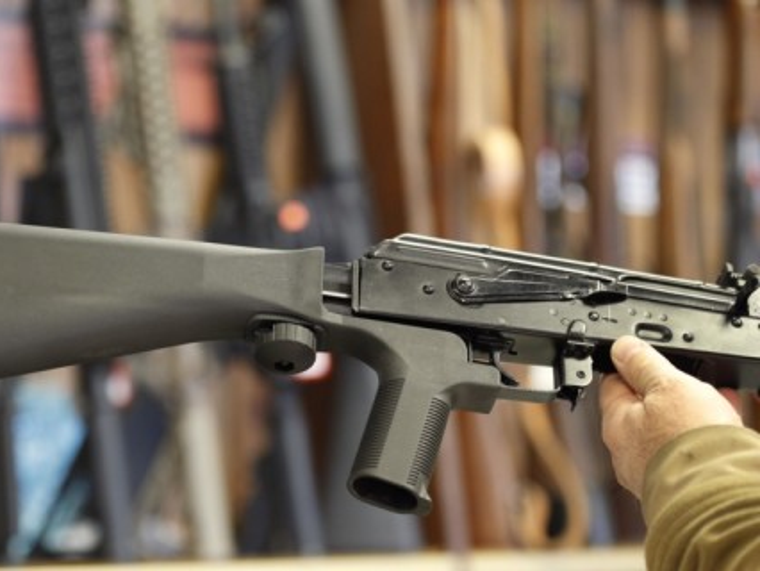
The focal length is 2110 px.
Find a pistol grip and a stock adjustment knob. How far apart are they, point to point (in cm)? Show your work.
Pistol grip: at (400, 446), depth ≈ 151.7 cm
Stock adjustment knob: at (286, 347), depth ≈ 150.6 cm
Offset in the image plane ≈ 10.9 cm
Depth offset = 151.7 − 150.6 = 1.1 cm
Straight-line distance = √(offset in the image plane² + depth offset²) = √(10.9² + 1.1²) = 11.0 cm
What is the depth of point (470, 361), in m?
1.55
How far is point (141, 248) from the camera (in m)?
1.51
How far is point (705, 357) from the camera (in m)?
1.62
